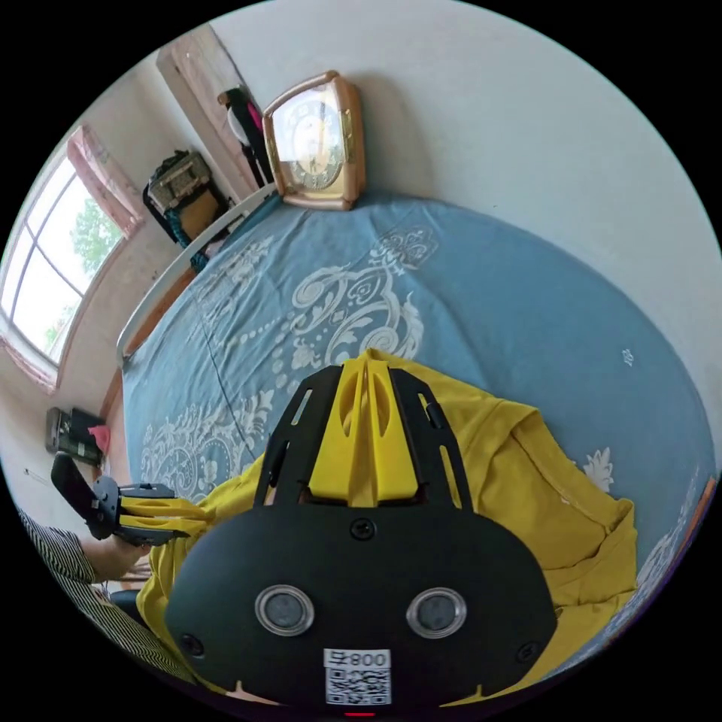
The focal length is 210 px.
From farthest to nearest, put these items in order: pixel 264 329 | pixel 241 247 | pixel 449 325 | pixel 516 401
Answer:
pixel 241 247, pixel 264 329, pixel 449 325, pixel 516 401

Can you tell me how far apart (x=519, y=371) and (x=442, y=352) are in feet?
0.332

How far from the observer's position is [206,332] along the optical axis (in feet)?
1.407

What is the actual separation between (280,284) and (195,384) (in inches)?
11.26

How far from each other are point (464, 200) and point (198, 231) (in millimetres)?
2373

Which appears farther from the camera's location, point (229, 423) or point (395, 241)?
point (395, 241)

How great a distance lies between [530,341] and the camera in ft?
0.742

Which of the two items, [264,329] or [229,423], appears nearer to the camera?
[229,423]

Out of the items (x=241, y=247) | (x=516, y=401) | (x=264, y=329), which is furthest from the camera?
(x=241, y=247)

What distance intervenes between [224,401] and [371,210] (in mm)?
535

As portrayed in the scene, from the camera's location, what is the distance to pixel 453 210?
1.232 feet

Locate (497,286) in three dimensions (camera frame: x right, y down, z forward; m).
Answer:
(0.202, -0.122, 0.271)

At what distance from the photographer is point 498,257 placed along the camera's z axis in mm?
293

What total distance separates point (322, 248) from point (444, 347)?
0.355 m

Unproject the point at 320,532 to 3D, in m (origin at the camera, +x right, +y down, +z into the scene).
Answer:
(-0.011, 0.042, 0.043)

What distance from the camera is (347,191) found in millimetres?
431

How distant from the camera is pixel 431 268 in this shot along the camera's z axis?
0.317 m

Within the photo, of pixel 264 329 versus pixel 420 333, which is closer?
pixel 420 333

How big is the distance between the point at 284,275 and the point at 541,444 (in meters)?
0.531

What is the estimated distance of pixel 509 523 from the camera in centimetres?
15.4

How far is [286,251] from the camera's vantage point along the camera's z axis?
18.33 inches

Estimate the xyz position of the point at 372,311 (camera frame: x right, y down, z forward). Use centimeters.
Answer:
(1.2, -8.3, 31.4)

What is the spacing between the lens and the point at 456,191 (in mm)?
356
